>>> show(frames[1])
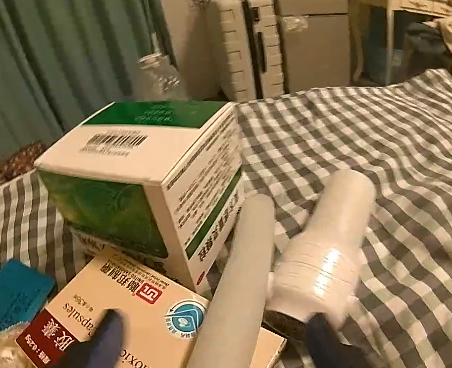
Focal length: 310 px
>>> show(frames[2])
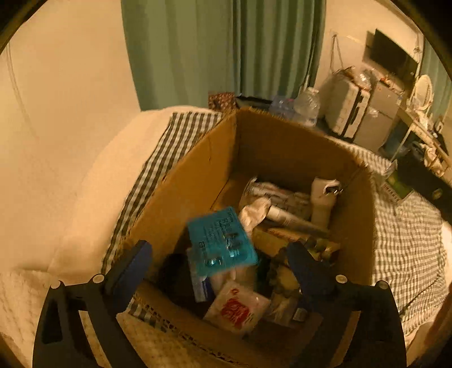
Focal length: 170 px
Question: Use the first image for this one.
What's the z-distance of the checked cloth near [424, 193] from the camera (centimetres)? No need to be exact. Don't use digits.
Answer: eighteen centimetres

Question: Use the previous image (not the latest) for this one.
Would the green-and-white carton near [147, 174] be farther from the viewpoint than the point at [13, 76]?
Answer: no

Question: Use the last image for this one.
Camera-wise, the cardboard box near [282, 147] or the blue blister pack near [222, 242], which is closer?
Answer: the blue blister pack

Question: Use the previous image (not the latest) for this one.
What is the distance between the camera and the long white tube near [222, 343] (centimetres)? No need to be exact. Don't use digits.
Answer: ten centimetres

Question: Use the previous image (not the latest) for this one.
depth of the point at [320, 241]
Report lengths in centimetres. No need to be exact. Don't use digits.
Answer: fourteen centimetres

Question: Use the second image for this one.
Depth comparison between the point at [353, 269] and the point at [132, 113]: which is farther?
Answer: the point at [132, 113]

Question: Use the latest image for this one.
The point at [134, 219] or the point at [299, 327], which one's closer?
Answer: the point at [299, 327]

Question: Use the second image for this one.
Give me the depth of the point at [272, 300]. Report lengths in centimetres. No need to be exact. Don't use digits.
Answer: eighteen centimetres

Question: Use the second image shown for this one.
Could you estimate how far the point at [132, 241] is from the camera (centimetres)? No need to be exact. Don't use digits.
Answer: thirteen centimetres

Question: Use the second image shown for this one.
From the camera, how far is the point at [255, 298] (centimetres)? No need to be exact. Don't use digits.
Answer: eighteen centimetres

